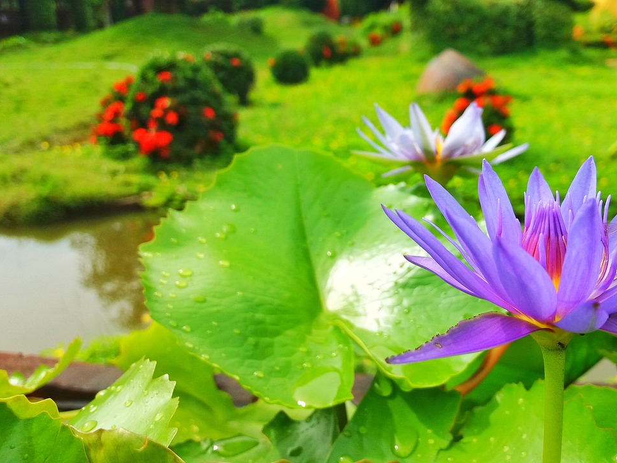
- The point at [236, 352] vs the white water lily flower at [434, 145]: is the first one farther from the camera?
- no
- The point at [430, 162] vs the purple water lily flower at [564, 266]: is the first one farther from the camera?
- yes
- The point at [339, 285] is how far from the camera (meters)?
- Around 0.386 m.
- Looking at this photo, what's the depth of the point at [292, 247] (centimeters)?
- Its depth is about 40.5 cm.
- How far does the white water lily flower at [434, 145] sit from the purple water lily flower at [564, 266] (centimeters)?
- They're about 24.6 cm apart.
